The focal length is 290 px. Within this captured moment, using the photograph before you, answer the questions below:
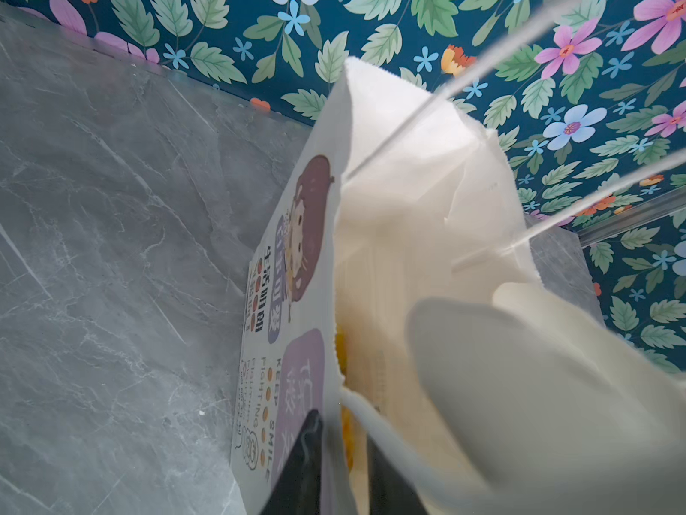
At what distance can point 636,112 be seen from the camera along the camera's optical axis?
0.46 metres

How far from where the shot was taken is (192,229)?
1.162ft

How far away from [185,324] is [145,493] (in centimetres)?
14.3

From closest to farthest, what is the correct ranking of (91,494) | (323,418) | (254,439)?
1. (323,418)
2. (254,439)
3. (91,494)

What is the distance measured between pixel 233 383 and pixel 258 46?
41.8 cm

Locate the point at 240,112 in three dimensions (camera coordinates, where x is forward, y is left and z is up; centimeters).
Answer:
(44.6, 15.8, 20.8)

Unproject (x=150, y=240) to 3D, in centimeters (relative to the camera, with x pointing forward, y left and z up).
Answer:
(33.2, 22.0, 1.8)

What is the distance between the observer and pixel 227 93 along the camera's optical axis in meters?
0.46

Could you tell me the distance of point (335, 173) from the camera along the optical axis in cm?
12.2

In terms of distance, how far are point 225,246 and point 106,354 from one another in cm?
15.4

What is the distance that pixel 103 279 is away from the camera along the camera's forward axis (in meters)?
0.30

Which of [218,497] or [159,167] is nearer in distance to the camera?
[218,497]

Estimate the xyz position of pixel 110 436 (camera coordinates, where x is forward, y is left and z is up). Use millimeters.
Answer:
(261, 211, -152)

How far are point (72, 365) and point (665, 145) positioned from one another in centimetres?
91.5

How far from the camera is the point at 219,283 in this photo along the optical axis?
345 mm

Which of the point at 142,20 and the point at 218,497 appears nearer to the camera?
the point at 218,497

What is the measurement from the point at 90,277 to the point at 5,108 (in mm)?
208

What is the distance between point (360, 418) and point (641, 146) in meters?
0.73

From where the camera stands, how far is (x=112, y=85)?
38.0cm

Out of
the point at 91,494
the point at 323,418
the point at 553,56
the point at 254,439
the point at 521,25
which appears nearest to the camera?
the point at 323,418

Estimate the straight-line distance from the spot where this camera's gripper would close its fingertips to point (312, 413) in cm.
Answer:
1.2

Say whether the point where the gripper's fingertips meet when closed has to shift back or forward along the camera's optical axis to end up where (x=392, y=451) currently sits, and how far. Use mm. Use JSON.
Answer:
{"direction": "back", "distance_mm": 21}

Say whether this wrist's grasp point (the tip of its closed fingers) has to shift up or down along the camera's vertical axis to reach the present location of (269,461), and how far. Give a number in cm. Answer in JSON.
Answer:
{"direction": "down", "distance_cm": 4.8}

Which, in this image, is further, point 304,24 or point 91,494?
point 304,24

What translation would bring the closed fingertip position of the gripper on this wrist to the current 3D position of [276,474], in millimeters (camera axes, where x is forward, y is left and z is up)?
(40, 31, -43)

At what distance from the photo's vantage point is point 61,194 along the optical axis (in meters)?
0.31

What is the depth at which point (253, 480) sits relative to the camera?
0.18m
